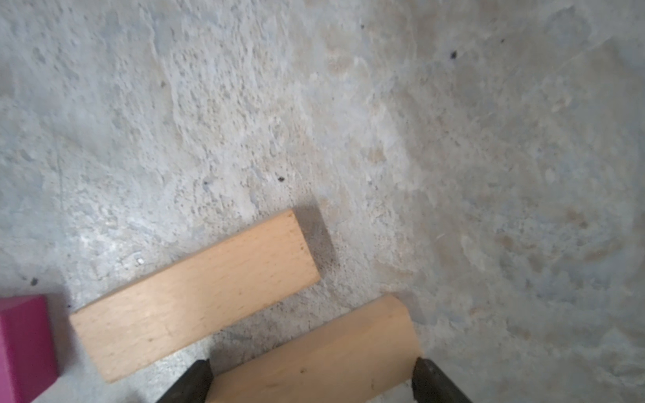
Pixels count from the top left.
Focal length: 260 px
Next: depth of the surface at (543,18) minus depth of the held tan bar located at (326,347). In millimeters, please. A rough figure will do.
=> 26
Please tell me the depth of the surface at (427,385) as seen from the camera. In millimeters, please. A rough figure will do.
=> 78
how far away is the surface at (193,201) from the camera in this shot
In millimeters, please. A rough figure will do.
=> 95
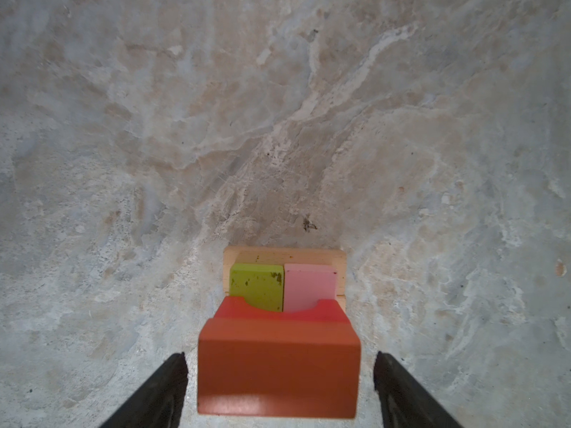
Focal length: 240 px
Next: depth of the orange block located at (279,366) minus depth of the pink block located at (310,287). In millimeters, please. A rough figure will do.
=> -44
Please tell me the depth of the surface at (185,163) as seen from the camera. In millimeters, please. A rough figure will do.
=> 153
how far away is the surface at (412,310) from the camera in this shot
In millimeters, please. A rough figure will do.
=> 162
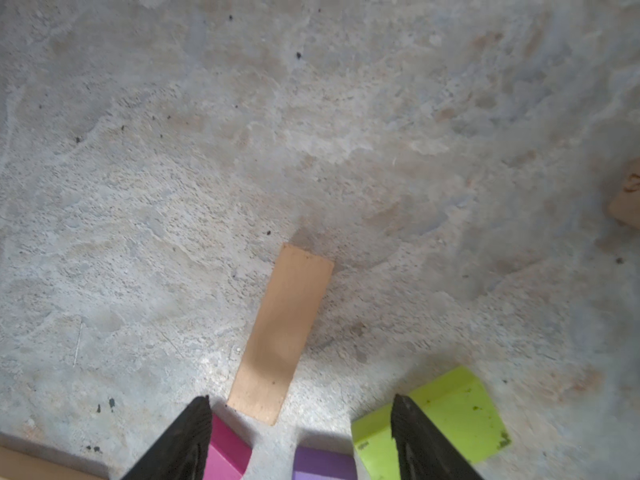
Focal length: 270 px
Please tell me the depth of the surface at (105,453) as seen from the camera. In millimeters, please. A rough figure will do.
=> 133
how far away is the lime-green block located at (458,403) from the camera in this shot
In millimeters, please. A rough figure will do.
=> 115
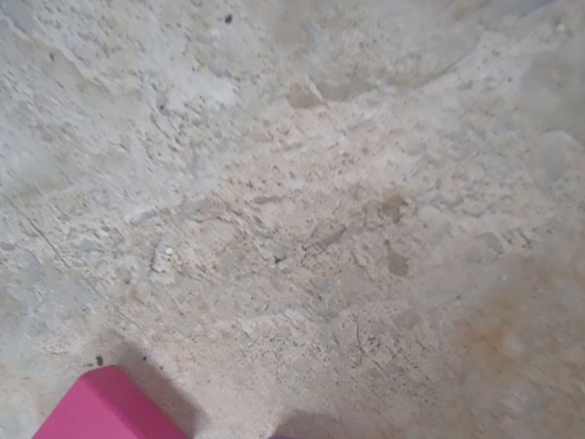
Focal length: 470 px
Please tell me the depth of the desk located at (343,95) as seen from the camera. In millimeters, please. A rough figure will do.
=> 128
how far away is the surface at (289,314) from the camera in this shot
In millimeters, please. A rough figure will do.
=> 124
